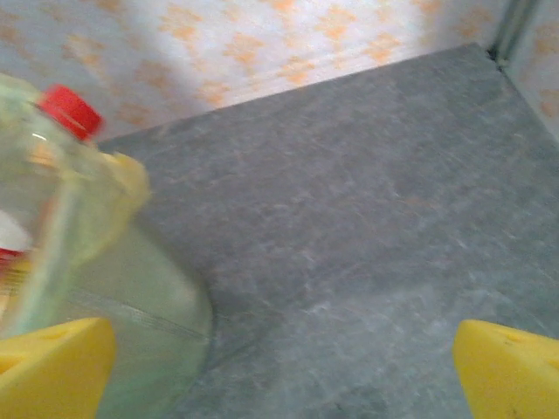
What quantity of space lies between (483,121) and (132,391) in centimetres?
53.6

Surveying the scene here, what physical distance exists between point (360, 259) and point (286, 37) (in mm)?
340

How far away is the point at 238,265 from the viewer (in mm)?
448

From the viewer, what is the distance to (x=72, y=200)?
17.2cm

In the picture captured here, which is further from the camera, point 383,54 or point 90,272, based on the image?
point 383,54

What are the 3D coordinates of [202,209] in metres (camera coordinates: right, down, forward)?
(-0.119, 0.004, 0.502)

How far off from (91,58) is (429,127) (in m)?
0.497

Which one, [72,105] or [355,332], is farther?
[355,332]

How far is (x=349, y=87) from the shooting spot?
0.565 m

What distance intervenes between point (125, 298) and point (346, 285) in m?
0.259

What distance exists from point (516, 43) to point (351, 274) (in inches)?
18.41

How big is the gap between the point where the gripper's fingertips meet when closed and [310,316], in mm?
324

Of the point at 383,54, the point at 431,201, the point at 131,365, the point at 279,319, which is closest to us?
the point at 131,365

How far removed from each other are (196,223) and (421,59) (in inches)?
17.81

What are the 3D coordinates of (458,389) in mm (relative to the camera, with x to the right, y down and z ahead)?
(177, 185, 341)

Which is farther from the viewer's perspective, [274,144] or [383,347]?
[274,144]

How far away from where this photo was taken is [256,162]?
1.720ft

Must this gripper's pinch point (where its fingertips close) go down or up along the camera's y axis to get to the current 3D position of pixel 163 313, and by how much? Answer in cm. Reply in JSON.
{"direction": "down", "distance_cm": 5.3}

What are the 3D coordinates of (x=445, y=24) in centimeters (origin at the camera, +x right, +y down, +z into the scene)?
(25.4, -28.5, 53.0)

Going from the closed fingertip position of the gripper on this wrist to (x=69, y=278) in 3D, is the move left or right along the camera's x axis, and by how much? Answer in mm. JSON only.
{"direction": "left", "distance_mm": 102}

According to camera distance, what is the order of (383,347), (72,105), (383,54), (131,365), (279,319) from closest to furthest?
(72,105) → (131,365) → (383,347) → (279,319) → (383,54)

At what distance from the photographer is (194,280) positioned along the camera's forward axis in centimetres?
36.1

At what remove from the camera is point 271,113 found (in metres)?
0.568

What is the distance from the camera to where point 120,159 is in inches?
8.72

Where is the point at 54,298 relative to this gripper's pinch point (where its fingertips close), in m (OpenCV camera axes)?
(-0.104, 0.006, 0.060)

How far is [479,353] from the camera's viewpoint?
8.3cm

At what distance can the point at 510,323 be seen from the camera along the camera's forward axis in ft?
1.184
